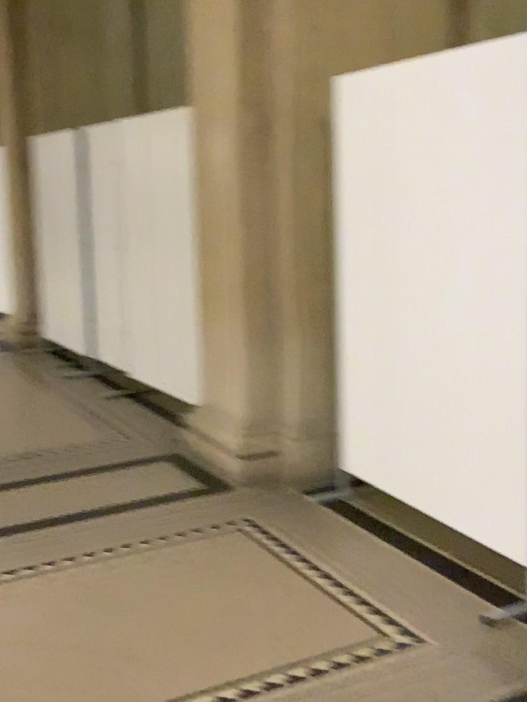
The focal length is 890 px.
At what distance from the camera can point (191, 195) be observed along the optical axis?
453 centimetres

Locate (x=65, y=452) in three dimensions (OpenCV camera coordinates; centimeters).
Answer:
(-109, 55, 490)

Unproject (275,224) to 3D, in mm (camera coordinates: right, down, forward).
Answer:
(58, -608, 4298)

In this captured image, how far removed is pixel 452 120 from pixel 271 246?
134 cm

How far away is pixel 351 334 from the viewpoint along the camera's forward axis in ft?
13.0

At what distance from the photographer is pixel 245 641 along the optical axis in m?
2.95

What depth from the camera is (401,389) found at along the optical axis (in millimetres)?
3673

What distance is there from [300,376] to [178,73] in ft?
5.88

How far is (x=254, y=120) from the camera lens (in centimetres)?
423

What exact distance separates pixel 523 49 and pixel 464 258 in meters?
0.74

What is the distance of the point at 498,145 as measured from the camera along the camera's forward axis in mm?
3005

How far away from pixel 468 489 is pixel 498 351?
564 mm

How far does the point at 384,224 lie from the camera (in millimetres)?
3643

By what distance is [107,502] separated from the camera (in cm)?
418

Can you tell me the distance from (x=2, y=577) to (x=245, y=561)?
0.94 metres

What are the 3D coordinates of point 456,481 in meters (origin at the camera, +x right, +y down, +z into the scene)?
(0.72, 0.49, 3.44)

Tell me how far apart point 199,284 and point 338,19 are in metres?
1.46

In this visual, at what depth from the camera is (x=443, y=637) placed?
9.78 feet
